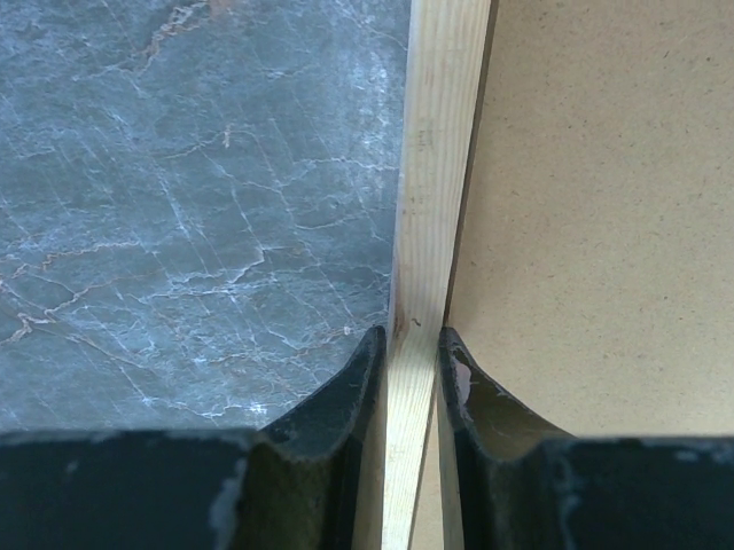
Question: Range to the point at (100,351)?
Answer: The distance between the lens and the point at (100,351) is 0.202 metres.

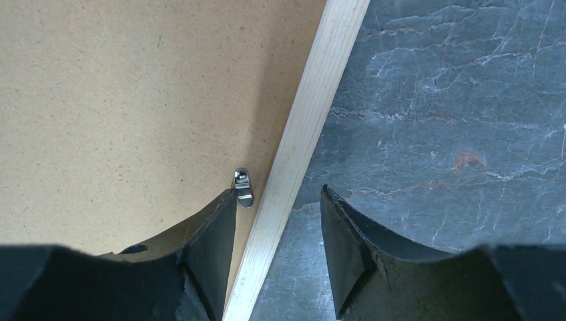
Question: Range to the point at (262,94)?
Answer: The distance between the lens and the point at (262,94) is 0.142 metres.

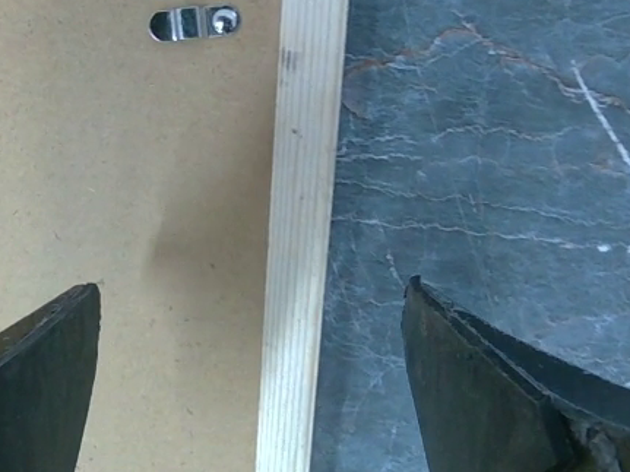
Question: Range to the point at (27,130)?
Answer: The distance between the lens and the point at (27,130) is 0.173 metres.

